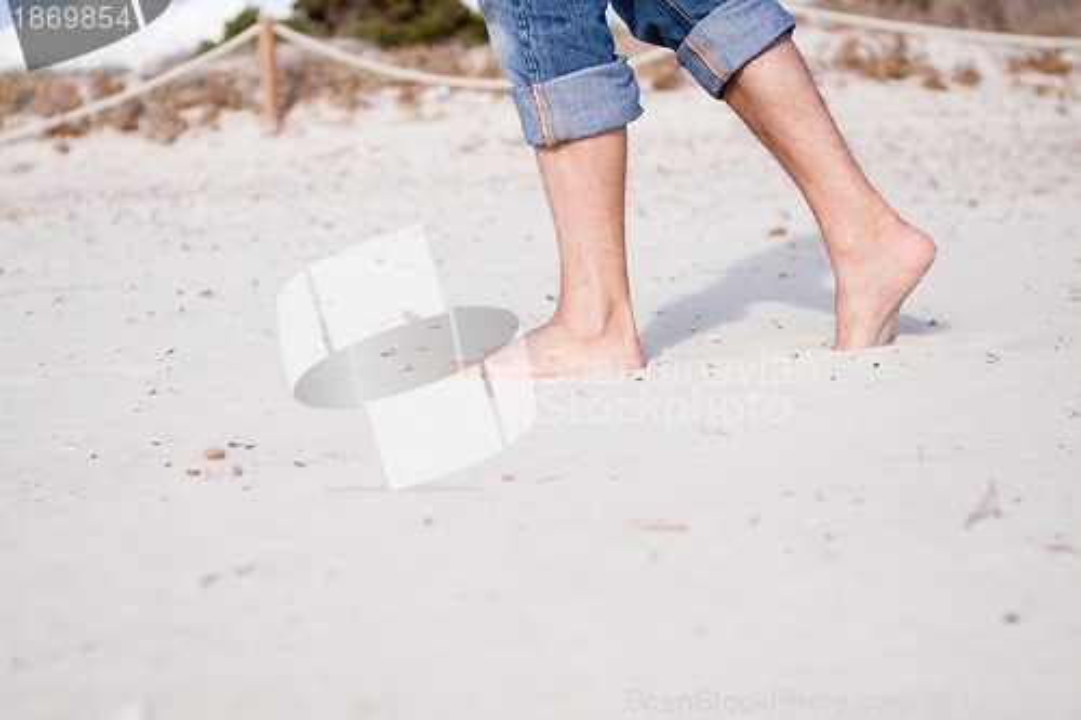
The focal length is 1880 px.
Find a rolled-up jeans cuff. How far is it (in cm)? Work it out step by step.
Position in the image: (578, 104)
Opposite edges: (522, 120), (636, 87)
Apparent size = √((636 − 522)² + (120 − 87)²) = 119 px
True size ≈ 17.0 cm
Depth = focal length × true size / apparent size = 1880 × 17.0 / 119 = 268.6 cm
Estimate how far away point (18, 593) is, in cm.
197.5
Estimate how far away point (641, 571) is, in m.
1.950
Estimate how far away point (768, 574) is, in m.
1.933
